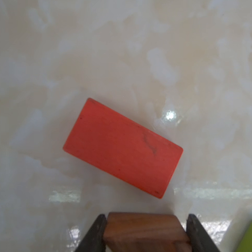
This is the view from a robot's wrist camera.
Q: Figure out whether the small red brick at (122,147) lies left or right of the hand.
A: Left!
